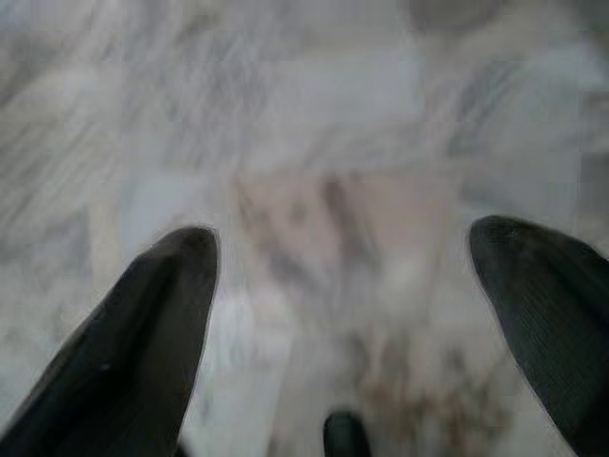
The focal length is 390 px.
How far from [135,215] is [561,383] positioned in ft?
2.892

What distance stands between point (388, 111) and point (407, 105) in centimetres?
4.4

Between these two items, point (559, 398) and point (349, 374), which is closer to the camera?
point (559, 398)

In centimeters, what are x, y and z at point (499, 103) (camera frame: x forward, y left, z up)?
(83.2, -41.6, 26.5)

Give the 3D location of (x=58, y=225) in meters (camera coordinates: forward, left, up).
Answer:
(0.874, 0.562, 0.003)

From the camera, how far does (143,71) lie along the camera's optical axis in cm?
97.4

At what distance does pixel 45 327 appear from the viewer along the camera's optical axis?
0.804 meters

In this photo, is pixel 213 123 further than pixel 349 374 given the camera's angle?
Yes

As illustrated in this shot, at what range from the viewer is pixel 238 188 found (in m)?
0.822

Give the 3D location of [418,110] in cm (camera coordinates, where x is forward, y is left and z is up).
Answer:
(83.6, -24.2, 24.9)

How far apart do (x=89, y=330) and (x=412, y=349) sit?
0.661 m

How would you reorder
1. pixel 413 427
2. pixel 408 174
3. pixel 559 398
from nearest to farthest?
pixel 559 398
pixel 413 427
pixel 408 174

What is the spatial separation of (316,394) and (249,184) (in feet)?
1.415

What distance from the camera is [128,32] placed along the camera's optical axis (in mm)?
1032

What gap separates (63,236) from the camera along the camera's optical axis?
2.829 ft

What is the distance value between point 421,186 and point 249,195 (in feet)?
1.162

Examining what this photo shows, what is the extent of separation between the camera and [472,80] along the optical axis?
2.765 feet

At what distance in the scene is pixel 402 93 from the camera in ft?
2.781

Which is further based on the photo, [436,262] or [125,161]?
[125,161]

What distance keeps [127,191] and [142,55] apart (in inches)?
15.16

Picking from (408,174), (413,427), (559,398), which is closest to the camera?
(559,398)

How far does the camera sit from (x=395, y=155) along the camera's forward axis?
81.4 cm

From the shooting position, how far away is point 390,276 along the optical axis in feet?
2.307
